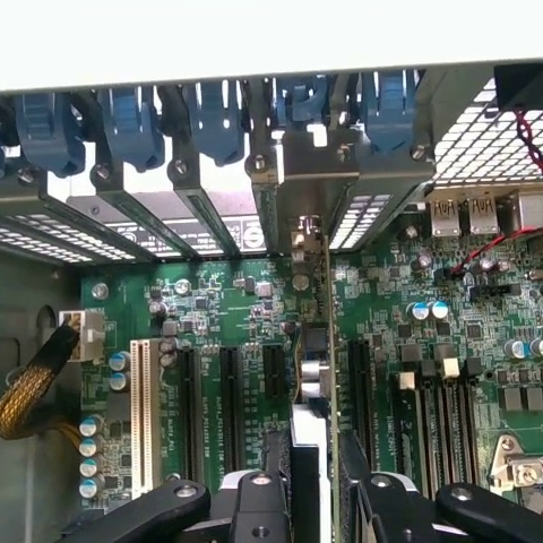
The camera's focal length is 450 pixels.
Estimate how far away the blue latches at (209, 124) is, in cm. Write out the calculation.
Actual size ≈ 1.2 cm
Edges: (192, 127), (241, 119)
Size in pixels = √((241 - 192)² + (127 - 119)²) = 50 px
Distance = focal length · actual size / size in pixels = 450 · 1.2 / 50 = 10.8 cm
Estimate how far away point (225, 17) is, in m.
0.074
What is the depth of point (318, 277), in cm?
22.0
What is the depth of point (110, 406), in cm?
21.1
